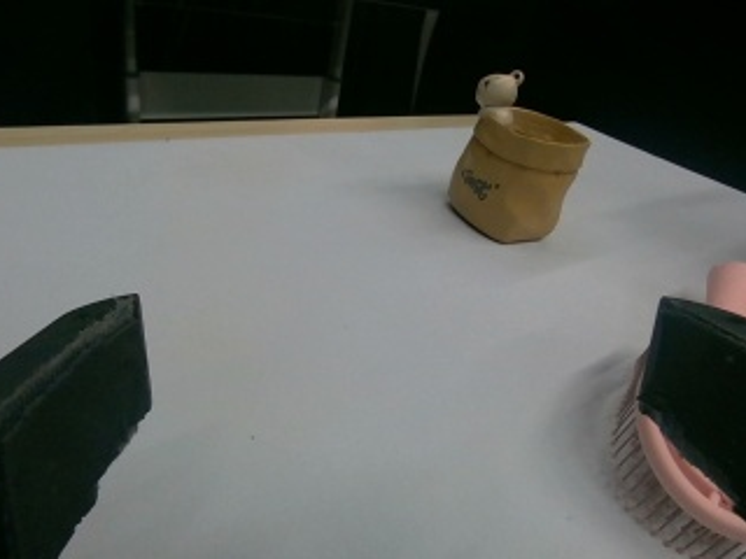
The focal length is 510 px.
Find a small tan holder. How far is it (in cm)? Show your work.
Pixel: (518, 161)
Edge pixels: (463, 154), (562, 195)
Apparent span = √((562 − 463)² + (195 − 154)²) = 107 px
Physical span ≈ 7.4 cm
Depth = focal length × physical span / apparent span = 510 × 7.4 / 107 = 35.3 cm
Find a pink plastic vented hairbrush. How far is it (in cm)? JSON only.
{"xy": [677, 492], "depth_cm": 17.5}
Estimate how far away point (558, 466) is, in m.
0.206
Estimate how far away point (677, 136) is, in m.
1.009
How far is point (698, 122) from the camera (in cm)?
97.3
